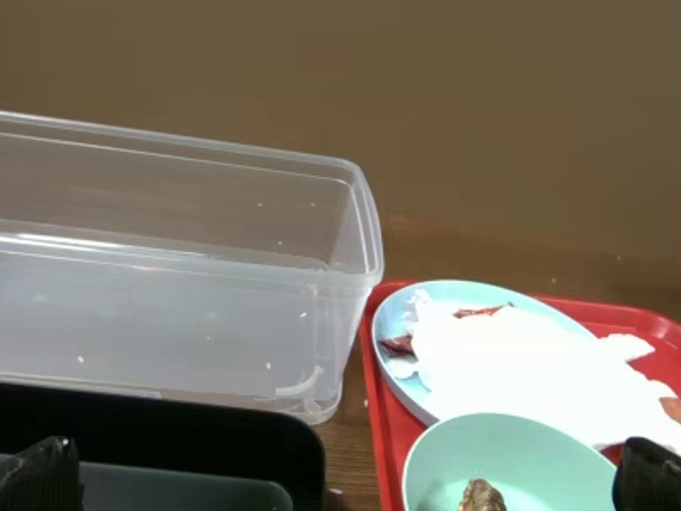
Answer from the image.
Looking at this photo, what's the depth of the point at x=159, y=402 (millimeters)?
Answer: Approx. 273 millimeters
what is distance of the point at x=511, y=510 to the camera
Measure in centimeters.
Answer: Approx. 29 centimeters
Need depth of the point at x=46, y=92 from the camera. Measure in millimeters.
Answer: Approx. 567 millimeters
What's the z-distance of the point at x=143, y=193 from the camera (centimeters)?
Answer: Approx. 44 centimeters
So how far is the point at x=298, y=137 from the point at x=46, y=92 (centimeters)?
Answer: Approx. 26 centimeters
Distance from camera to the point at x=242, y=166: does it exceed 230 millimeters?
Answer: Yes
